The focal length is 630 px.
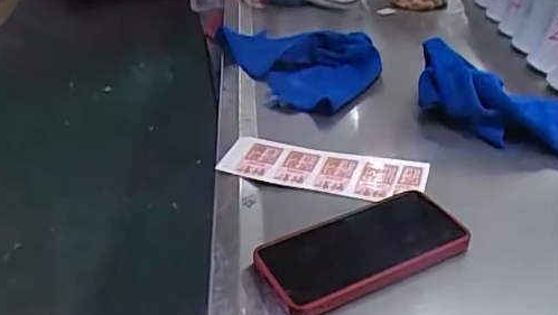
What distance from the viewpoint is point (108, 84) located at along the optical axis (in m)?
2.31

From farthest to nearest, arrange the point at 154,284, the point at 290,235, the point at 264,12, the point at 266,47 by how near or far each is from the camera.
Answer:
the point at 154,284, the point at 264,12, the point at 266,47, the point at 290,235

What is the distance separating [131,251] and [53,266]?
0.21 metres

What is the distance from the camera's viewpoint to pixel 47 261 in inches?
68.63

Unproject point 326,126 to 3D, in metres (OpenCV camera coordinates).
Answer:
(0.057, -0.037, 0.747)

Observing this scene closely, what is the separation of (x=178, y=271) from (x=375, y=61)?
1.08 meters

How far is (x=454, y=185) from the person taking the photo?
68.6cm

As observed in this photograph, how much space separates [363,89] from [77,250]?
1220 mm

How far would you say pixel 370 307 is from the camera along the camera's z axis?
1.546 feet

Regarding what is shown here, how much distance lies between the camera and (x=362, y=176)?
0.61 meters

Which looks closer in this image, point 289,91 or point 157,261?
point 289,91

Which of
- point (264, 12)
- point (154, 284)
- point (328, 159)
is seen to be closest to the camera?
point (328, 159)

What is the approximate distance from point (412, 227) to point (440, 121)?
22.0 cm

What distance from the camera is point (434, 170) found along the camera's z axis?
685 mm

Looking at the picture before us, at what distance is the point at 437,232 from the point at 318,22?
2.123 ft

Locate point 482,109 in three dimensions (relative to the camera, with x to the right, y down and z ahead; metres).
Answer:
(0.225, -0.053, 0.688)

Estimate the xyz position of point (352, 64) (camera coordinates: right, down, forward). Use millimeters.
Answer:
(98, -124, 834)

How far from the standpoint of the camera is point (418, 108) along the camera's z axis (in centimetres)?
71.6

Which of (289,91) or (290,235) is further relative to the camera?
(289,91)

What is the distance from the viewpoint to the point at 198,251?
173.4 centimetres

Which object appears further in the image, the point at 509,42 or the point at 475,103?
the point at 509,42

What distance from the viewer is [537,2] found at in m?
0.87

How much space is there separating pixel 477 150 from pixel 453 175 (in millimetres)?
38
